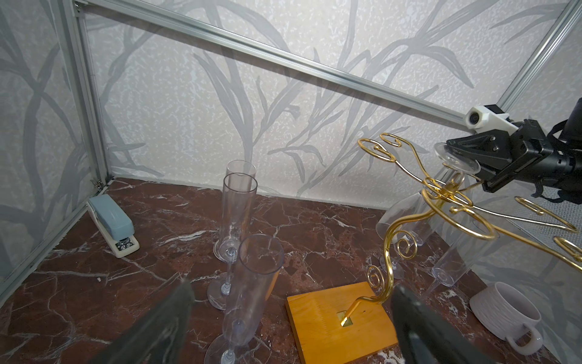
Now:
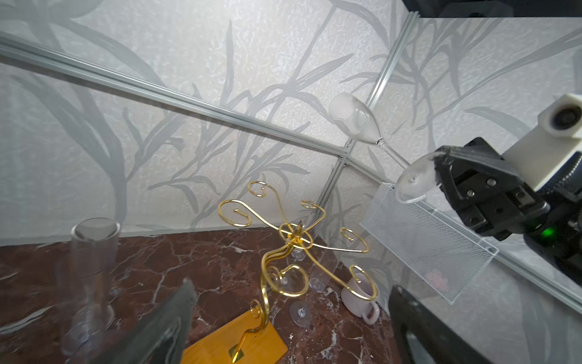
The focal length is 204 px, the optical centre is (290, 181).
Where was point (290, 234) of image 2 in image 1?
[438, 189]
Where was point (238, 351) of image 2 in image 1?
[347, 318]
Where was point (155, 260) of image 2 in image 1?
[270, 216]
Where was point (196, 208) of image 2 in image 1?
[303, 178]
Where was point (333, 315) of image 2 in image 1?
[459, 322]
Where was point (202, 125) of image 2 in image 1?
[317, 92]
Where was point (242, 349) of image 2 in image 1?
[351, 317]
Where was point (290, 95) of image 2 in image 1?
[417, 52]
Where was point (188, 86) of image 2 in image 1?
[310, 51]
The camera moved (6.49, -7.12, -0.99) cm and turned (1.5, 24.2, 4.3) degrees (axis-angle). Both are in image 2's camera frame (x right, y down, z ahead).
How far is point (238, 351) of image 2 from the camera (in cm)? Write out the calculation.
Match in image 1: (347, 318)
Lens distortion: small, but non-square pixels can throw off triangulation
Estimated depth: about 41.2 cm
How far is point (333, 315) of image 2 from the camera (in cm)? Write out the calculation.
Match in image 1: (459, 322)
Lens distortion: small, but non-square pixels can throw off triangulation
Estimated depth: about 63.3 cm
